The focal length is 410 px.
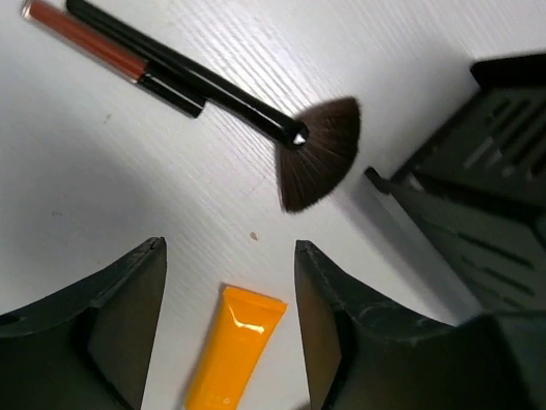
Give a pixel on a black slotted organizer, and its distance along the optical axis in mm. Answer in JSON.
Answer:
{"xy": [499, 188], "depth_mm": 189}

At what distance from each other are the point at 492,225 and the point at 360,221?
10.9 centimetres

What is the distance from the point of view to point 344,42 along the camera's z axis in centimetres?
25.3

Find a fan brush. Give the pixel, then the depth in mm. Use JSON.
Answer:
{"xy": [318, 152], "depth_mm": 258}

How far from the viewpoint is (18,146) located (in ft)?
0.707

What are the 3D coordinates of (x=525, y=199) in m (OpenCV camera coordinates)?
(0.102, -0.002, 0.171)

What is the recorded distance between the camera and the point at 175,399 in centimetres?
27.8

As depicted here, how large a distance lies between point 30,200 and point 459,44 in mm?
287

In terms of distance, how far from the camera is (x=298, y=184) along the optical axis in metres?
0.262

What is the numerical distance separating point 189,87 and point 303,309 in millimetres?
154

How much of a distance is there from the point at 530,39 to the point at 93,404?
337 mm

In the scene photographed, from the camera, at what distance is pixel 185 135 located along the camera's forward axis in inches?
9.44

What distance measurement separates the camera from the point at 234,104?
23.5 centimetres

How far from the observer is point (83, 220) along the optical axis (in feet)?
0.770

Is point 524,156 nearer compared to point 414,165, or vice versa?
point 524,156

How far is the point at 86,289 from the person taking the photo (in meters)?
0.092

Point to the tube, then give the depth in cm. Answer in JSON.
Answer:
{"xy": [232, 359], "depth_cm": 26.9}

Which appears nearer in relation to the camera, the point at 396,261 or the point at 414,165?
the point at 414,165

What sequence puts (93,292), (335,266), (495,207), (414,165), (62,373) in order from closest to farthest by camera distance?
(62,373) → (93,292) → (335,266) → (495,207) → (414,165)

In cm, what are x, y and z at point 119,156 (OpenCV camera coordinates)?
(-9.0, -2.8, 23.2)
